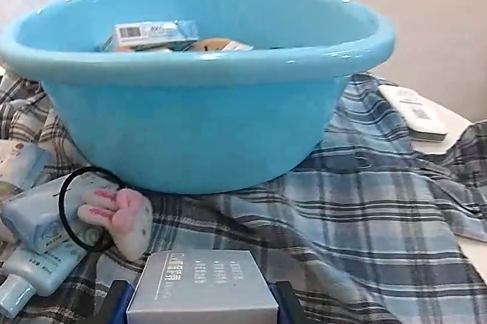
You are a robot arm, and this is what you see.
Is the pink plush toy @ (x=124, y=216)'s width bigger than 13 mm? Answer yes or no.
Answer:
Yes.
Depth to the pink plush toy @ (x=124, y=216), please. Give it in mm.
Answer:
214 mm.
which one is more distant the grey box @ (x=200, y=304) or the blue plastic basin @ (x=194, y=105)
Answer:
The blue plastic basin.
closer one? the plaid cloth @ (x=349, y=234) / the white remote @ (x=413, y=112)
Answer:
The plaid cloth.
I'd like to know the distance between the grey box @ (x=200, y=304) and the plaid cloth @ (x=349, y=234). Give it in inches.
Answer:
6.6 in.
